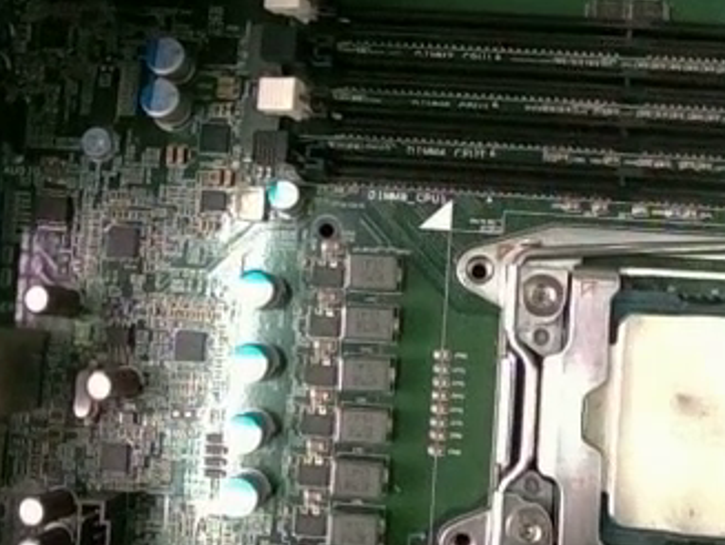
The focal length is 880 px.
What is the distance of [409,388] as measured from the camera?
0.179 metres

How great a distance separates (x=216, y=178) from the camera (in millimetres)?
186

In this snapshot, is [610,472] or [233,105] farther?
[233,105]

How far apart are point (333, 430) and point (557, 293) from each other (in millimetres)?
53

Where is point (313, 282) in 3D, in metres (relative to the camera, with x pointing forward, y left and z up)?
(0.182, 0.010, -0.002)

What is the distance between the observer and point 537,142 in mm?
179

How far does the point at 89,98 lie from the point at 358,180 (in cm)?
6.1

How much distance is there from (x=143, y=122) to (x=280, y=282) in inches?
1.79

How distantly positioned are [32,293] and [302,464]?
0.063 metres

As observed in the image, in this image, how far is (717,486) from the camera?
0.536 feet

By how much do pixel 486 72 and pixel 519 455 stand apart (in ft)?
0.255

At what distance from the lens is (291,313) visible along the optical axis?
18.3cm

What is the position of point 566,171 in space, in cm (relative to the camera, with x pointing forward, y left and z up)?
(17.7, -4.2, 2.0)

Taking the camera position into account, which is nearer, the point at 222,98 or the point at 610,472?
the point at 610,472

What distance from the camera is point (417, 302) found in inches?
7.09

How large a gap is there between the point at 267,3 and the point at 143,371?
79mm

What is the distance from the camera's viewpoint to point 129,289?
18.7cm

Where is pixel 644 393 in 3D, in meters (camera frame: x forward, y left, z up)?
(0.166, -0.055, -0.023)

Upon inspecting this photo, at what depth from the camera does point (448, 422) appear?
0.177 meters

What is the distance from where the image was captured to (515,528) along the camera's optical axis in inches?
6.63
